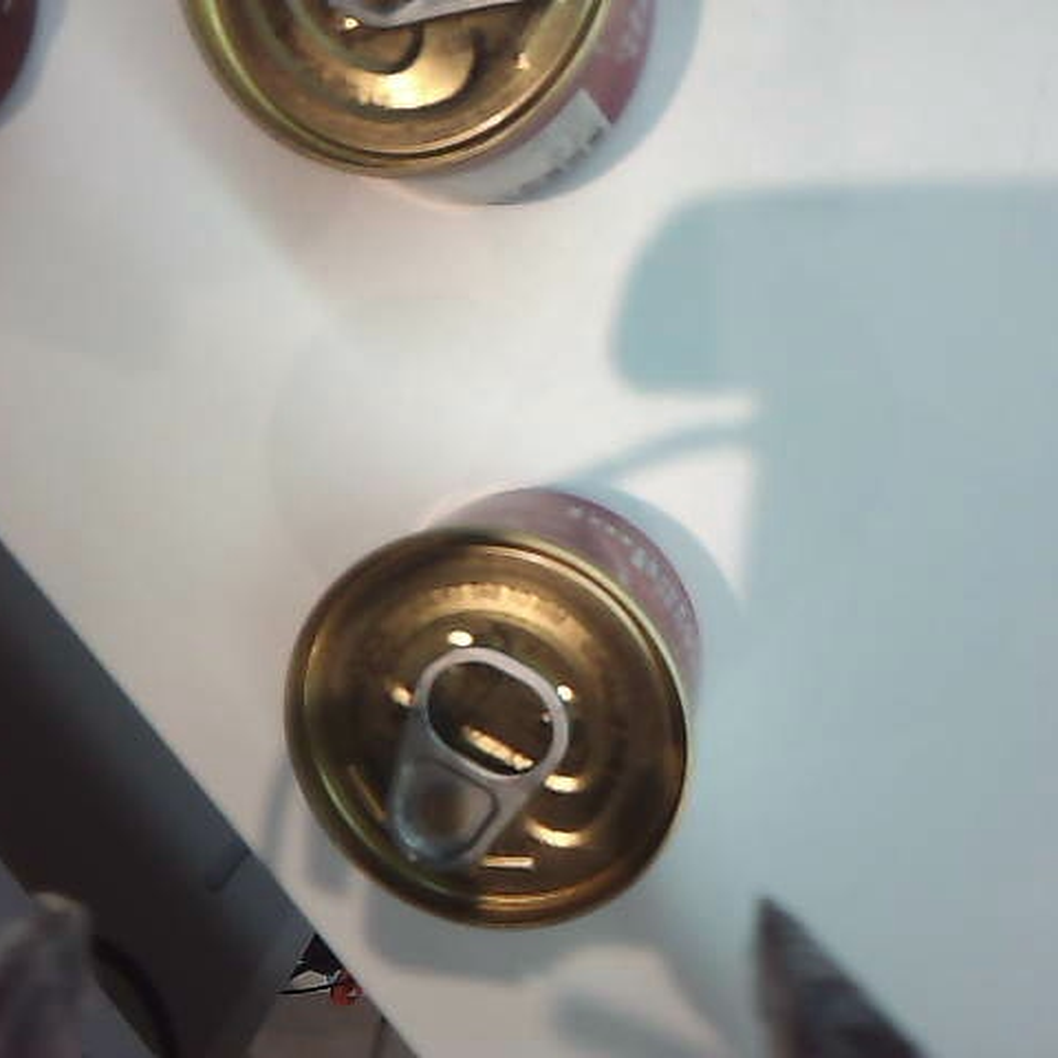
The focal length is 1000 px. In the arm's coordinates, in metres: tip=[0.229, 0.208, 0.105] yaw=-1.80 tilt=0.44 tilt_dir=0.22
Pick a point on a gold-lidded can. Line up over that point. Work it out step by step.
Gold-lidded can: at (492, 677)
Where the gripper would land: (495, 794)
Gap right in the picture ≈ -0.002 m
Gap up in the picture ≈ 0.014 m
Picture right, in the arm's axes = (cos(yaw), sin(yaw)) = (cos(-1.80), sin(-1.80)) = (-0.227, -0.974)
Picture up, in the arm's axes = (-sin(yaw), cos(yaw)) = (0.974, -0.227)
Move = gap right × picture right + gap up × picture up = -0.002 × (-0.227, -0.974) + 0.014 × (0.974, -0.227) = (0.014, -0.001) m
Goal = tip + move = (0.229, 0.208) + (0.014, -0.001) = (0.243, 0.207) m
Distance to move = √(0.014² + (-0.001)²) = 0.014 m
Lined up before the move (within 0.02 m)? 0.014 < 0.02, so yes
